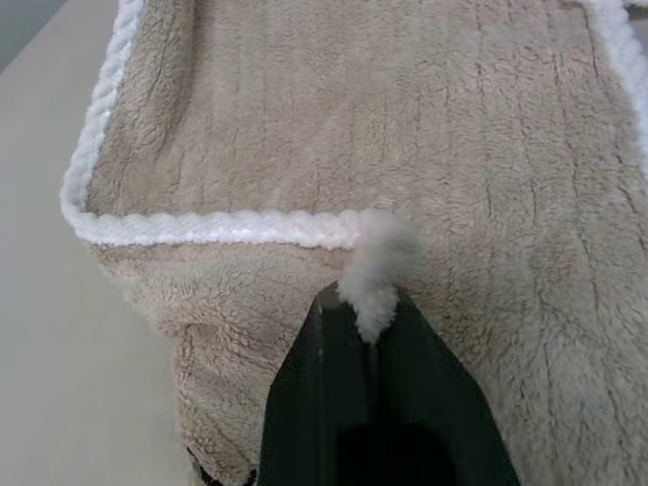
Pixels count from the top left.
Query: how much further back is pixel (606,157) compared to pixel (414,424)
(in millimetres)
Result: 38
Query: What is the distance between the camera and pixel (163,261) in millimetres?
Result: 105
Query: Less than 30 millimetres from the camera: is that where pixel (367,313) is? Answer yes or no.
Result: No
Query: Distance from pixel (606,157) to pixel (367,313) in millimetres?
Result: 66
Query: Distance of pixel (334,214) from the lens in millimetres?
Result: 101
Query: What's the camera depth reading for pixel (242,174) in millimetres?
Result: 115
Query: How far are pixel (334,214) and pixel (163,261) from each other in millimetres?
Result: 41
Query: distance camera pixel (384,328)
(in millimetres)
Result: 72
